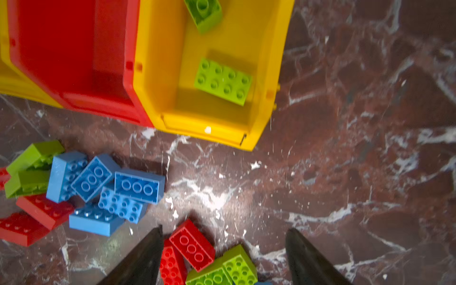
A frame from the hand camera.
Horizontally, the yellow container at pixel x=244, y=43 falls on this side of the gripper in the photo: right
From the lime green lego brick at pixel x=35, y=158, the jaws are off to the right as seen in the photo.
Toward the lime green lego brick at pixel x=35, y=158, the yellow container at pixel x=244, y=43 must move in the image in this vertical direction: down.
